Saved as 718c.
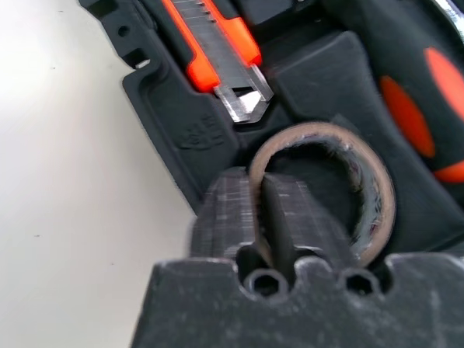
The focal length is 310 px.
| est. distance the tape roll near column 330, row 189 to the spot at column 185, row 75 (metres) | 0.07 |
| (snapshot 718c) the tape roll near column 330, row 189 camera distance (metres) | 0.10 |
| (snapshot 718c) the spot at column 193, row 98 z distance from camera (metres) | 0.11 |
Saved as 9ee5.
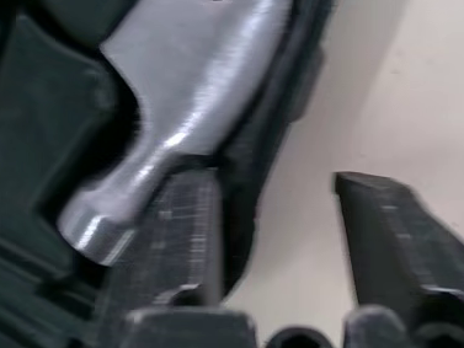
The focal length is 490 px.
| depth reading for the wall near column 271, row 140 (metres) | 0.10 |
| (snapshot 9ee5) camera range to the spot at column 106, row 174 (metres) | 0.11 |
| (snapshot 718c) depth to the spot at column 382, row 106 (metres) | 0.10 |
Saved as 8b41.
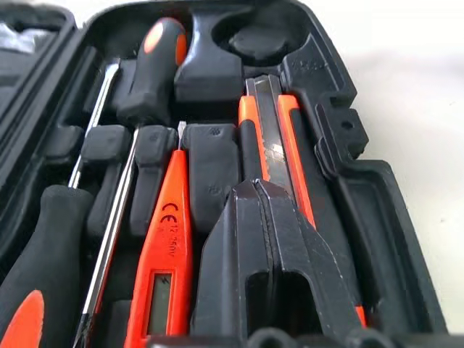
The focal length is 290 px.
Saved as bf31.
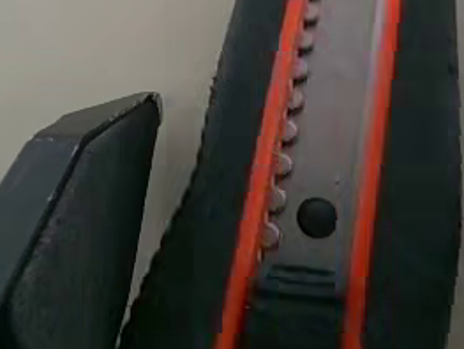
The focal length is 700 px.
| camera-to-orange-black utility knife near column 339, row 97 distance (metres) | 0.09 |
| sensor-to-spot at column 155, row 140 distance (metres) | 0.11 |
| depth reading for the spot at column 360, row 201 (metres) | 0.08 |
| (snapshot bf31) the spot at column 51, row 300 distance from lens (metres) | 0.07 |
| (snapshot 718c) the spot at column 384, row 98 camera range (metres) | 0.11 |
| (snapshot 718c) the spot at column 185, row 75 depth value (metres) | 0.11 |
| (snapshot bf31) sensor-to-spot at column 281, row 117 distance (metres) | 0.09 |
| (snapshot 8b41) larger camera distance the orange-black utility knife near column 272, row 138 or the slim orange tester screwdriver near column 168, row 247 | orange-black utility knife |
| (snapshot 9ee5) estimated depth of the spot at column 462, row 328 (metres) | 0.06 |
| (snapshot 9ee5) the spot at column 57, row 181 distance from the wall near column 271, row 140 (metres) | 0.05 |
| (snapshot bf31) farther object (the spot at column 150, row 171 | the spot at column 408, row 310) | spot at column 150, row 171 |
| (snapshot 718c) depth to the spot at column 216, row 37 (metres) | 0.12 |
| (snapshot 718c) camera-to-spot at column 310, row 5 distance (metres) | 0.12 |
